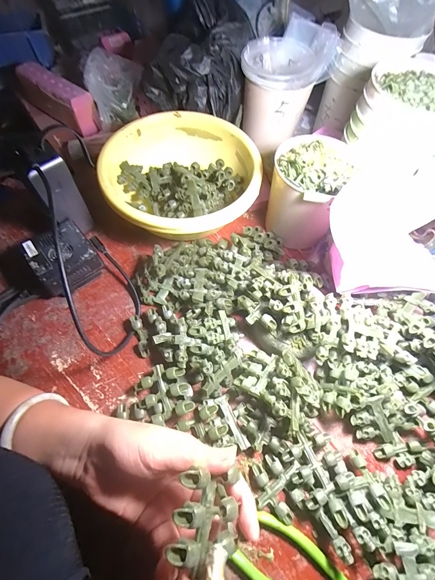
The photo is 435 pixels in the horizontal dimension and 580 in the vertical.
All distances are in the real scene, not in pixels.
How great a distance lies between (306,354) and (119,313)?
0.818ft

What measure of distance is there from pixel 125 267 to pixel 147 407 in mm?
201

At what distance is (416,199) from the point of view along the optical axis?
1.224 ft

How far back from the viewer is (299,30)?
446 millimetres

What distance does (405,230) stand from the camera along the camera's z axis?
1.303ft

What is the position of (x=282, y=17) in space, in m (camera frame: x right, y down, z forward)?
(0.120, -0.507, 0.515)

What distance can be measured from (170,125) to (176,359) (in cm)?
36.8

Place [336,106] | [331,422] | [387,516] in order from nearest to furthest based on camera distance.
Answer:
[387,516], [331,422], [336,106]

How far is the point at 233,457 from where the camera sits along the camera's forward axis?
7.76 inches

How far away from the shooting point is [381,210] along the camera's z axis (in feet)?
1.284

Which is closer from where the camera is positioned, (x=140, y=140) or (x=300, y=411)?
(x=300, y=411)

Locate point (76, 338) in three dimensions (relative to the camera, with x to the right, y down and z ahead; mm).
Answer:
(-182, 63, 358)

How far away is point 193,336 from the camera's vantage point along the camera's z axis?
33.1cm

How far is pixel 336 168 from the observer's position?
1.161ft

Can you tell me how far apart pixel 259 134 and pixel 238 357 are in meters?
0.398

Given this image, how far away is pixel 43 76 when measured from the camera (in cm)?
52.5

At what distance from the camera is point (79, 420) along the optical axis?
0.243m

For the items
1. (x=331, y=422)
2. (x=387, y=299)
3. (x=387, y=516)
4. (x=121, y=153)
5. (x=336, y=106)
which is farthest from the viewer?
(x=336, y=106)

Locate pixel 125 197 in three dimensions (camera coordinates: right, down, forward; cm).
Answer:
(-14.4, -14.4, 43.4)

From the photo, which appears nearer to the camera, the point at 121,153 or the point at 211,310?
the point at 211,310

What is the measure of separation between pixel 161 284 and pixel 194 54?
0.352m

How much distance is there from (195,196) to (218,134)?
15.2 centimetres

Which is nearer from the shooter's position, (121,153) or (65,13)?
(121,153)
